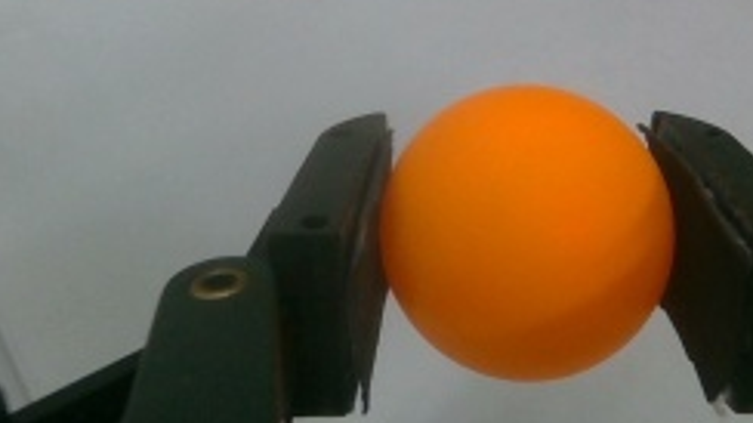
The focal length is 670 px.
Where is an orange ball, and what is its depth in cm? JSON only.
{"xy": [529, 239], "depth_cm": 6.7}
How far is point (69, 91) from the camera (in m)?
0.219
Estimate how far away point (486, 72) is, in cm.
26.1
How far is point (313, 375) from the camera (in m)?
0.074
